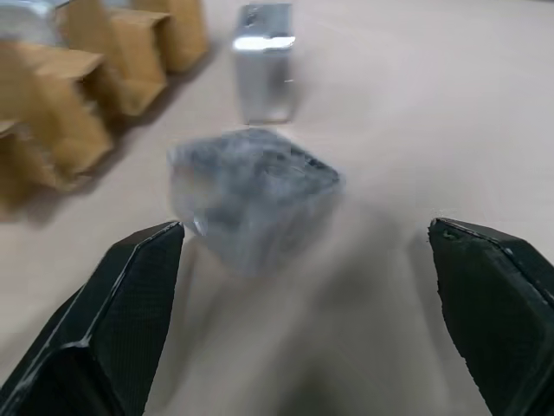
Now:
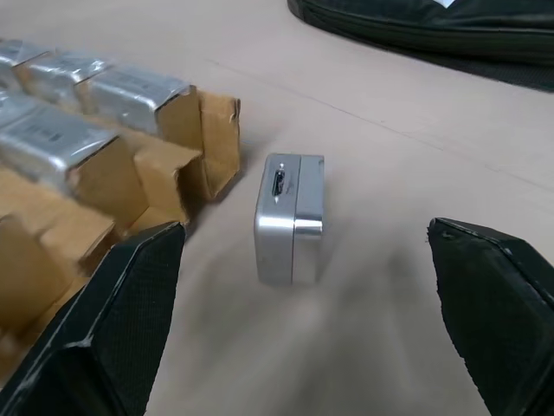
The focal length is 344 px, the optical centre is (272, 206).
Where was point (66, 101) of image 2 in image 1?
out of view
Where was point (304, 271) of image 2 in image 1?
[271, 104]
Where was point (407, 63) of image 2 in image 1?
out of view
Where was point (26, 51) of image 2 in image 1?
out of view
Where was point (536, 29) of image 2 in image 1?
out of view
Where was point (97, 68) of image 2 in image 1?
out of view
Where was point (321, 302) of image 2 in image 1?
[287, 128]
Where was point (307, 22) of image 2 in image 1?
out of view
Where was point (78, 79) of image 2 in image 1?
out of view
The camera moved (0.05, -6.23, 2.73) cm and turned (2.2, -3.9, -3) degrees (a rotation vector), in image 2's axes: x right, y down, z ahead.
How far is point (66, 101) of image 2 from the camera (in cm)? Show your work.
Match in image 1: out of view, so can't triangulate
Depth by eye ≈ 16.7 cm
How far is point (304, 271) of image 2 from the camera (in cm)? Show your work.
Match in image 1: (271, 104)
Lens distortion: small
Without the rotation = (271, 104) rotated by (-2.2, 3.9, 3) degrees = (299, 119)
Shift in y = 119 - 271 = -152 px
Pixels from centre = 119 - 206 = -87 px
Depth = (focal length * move down - pixels from centre * move ahead) / shift = (344 * (-6.23) - (-87) * 2.73) / (-152) = (-2143.12 - (-237.51)) / (-152) = -1905.61 / (-152) = 12.5 cm
